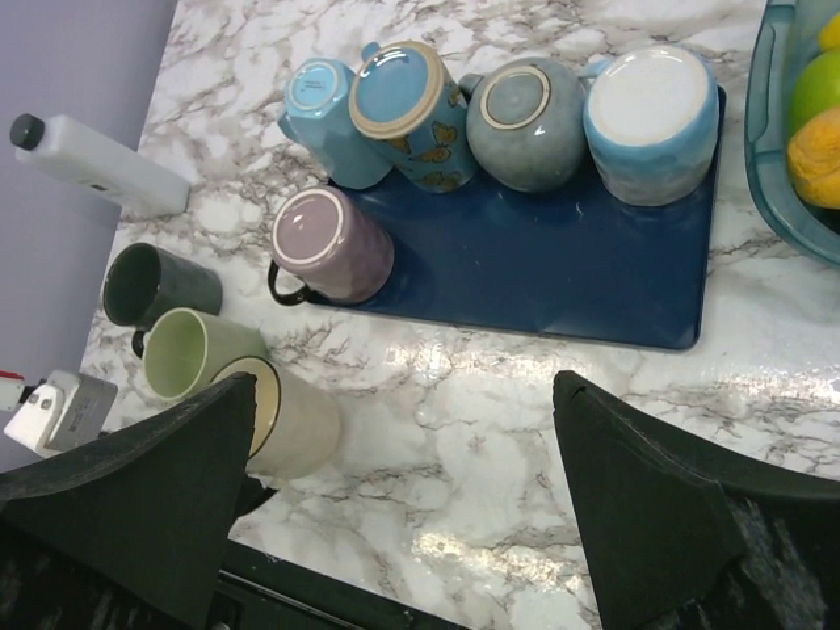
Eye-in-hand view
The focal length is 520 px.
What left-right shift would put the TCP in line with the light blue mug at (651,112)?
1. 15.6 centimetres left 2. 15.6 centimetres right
2
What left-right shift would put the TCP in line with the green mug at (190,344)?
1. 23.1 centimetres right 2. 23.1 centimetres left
2
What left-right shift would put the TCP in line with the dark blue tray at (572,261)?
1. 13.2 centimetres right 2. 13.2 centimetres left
1
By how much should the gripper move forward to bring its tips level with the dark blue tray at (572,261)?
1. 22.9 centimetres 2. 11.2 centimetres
1
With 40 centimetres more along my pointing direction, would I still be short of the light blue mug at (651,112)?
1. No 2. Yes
1
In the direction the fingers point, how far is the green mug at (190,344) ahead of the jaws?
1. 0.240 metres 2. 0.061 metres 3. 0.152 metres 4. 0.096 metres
1
